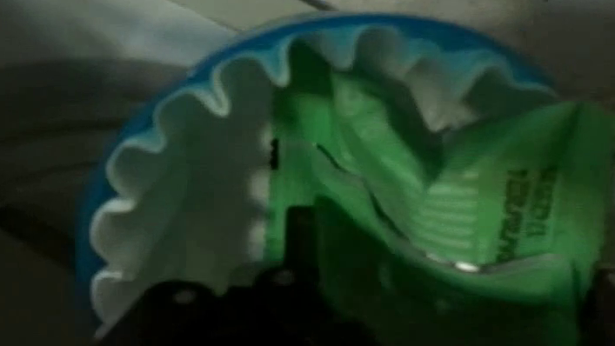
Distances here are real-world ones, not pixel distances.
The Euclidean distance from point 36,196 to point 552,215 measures 16.2cm.
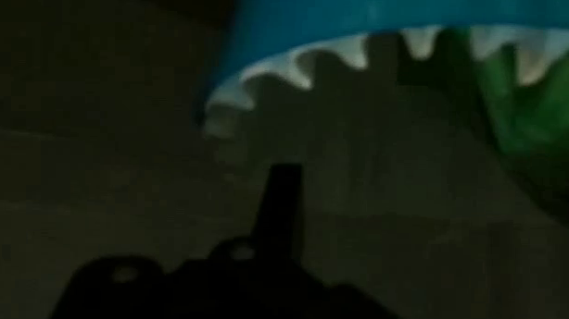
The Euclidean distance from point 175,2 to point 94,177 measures 14.2cm.
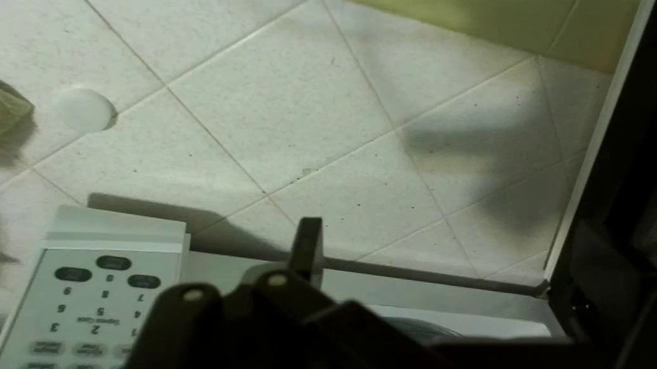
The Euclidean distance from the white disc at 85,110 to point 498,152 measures 29.1cm.
